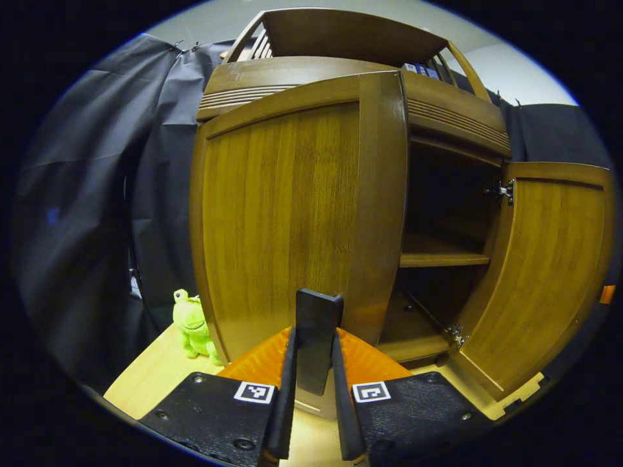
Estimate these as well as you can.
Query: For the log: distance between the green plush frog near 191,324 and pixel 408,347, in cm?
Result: Approximately 46.0 centimeters
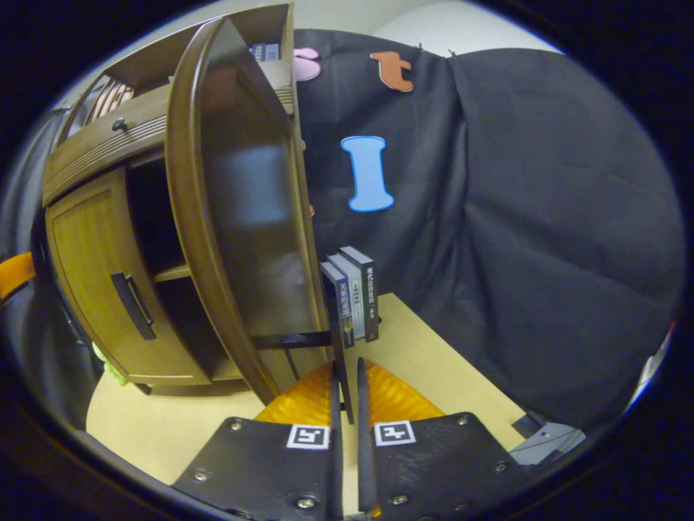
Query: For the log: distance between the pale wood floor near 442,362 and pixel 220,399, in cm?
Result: Approximately 56.0 centimeters
